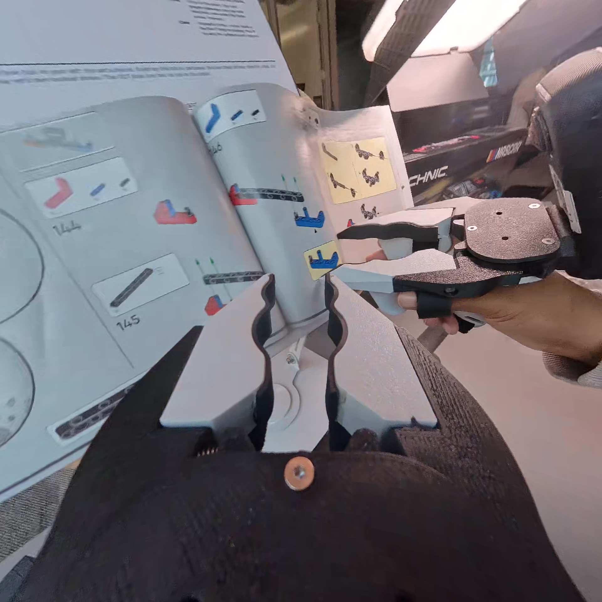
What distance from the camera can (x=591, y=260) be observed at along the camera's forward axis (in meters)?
0.150

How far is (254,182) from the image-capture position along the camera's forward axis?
0.651 feet

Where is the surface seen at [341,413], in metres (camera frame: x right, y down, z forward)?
(0.012, 0.032, 0.072)

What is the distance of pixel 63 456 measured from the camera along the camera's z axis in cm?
15.9

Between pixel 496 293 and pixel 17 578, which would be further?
pixel 17 578

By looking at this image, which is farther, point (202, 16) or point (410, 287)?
point (202, 16)

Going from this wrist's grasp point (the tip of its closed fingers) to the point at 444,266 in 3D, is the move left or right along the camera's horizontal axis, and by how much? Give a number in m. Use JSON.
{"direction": "right", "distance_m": 0.097}

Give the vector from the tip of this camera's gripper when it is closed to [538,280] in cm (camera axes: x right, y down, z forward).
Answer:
(16.2, 0.1, 2.0)

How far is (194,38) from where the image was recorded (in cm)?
21.1

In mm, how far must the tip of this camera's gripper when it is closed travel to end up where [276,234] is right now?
70

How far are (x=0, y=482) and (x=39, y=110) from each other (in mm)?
226

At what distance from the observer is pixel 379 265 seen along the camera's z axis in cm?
19.2

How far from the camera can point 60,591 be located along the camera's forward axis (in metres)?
0.037

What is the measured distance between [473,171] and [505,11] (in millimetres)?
186

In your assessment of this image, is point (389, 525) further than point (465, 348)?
No

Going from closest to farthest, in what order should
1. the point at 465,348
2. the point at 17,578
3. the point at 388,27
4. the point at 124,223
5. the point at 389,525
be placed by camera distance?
1. the point at 389,525
2. the point at 124,223
3. the point at 17,578
4. the point at 388,27
5. the point at 465,348

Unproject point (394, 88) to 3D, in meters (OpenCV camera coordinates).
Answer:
(0.126, -0.285, 0.340)

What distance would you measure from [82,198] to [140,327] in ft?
0.285

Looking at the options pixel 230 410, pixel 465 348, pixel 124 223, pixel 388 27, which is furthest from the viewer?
pixel 465 348

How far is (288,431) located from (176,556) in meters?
0.311

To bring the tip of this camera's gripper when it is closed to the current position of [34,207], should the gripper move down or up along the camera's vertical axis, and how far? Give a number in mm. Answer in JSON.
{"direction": "up", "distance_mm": 40}

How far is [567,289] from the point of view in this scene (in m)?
0.170

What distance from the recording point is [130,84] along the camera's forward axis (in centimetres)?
18.5

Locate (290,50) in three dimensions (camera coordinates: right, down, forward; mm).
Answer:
(-164, -3905, 3940)

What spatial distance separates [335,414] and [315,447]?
0.889 ft

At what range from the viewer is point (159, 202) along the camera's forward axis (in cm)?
17.4

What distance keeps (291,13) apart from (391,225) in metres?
5.291
